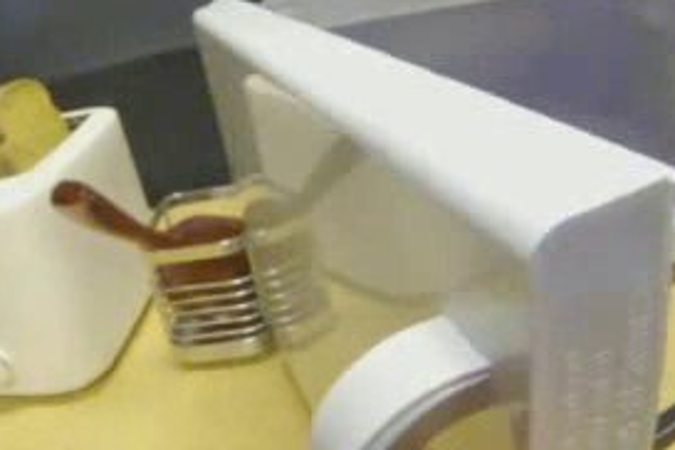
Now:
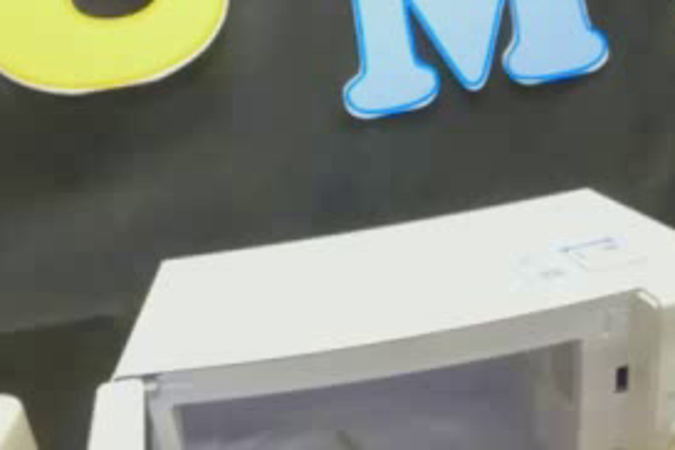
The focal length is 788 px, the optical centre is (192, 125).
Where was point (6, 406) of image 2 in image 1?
[98, 116]
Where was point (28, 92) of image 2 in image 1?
out of view
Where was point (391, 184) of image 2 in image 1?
out of view
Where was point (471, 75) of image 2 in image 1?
out of view
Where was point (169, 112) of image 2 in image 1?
out of view
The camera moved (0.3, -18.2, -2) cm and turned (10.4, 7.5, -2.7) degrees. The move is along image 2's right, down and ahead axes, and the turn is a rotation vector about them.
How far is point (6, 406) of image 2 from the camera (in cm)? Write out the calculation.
Same point in image 1: (98, 116)
Lens distortion: too large to triangulate
Depth ≈ 65.9 cm
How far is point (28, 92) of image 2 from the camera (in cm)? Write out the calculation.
Same point in image 1: out of view, so can't triangulate
Depth ≈ 86.4 cm
